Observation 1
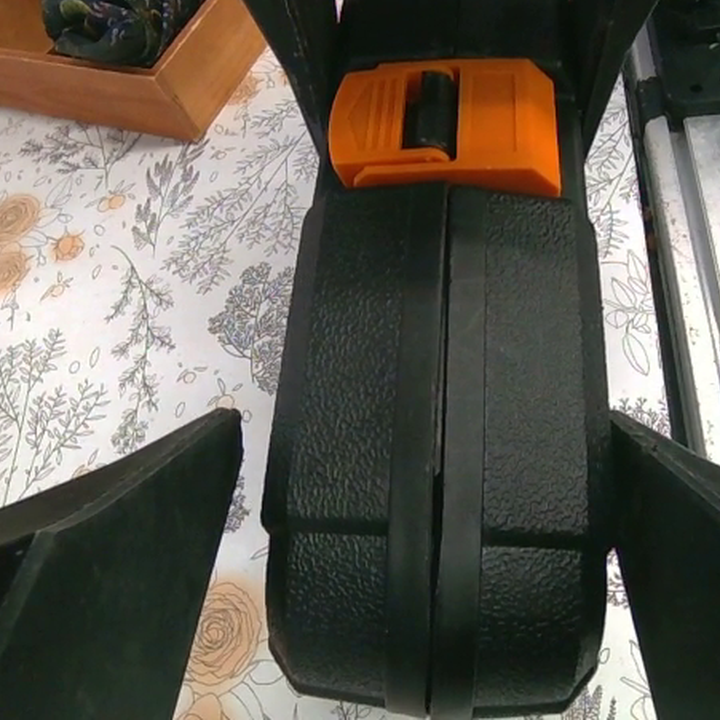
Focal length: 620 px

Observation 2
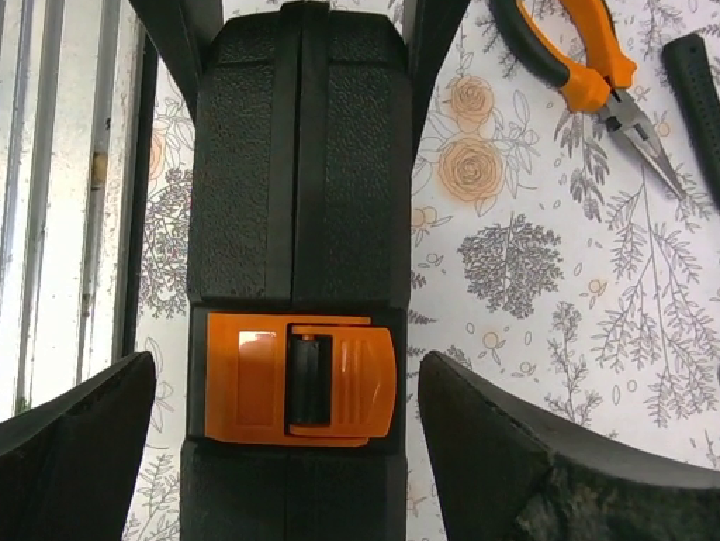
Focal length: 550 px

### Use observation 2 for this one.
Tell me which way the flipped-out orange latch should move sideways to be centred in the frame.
right

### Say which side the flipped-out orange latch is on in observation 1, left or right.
right

